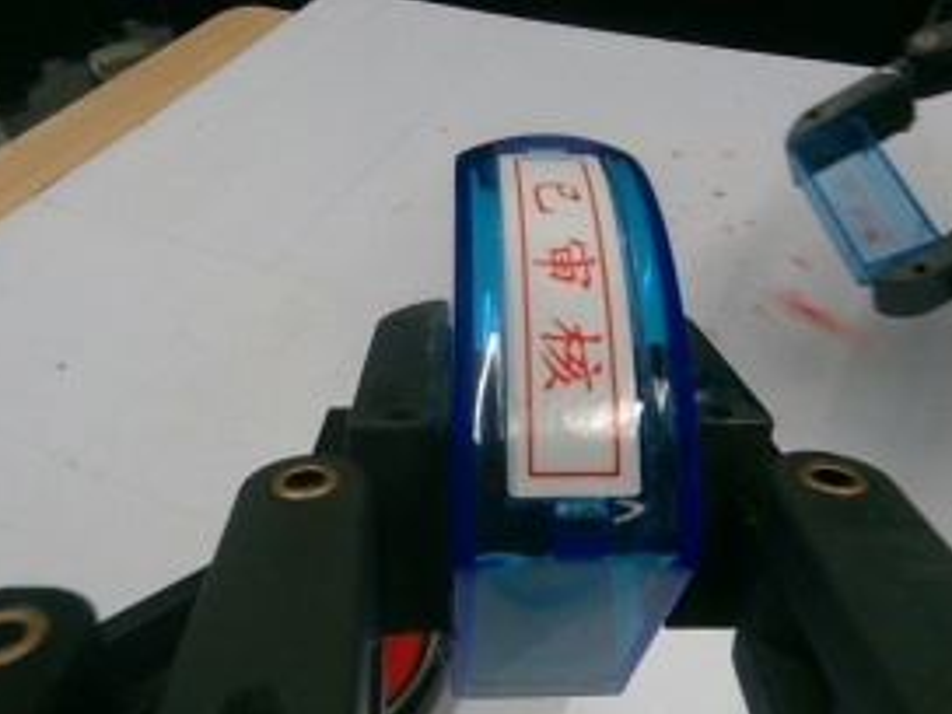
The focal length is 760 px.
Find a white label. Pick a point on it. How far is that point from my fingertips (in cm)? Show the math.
Where the fingertips would meet: pixel (524, 384), depth ~ 10.8 cm
White label: pixel (568, 351), depth ~ 7.7 cm
Forward = object depth - fingertip depth = 7.7 - 10.8 = -3.1 cm
Right of the fingertips ~ 0.3 cm
Down from the fingertips ~ -0.2 cm
Straight-line distance = sqrt(forward**2 + right**2 + down**2) = sqrt((-3.1)**2 + 0.3**2 + (-0.2)**2) = 3.1 cm
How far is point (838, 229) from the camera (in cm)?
21.8
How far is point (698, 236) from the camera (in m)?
0.342
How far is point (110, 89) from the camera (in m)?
0.490
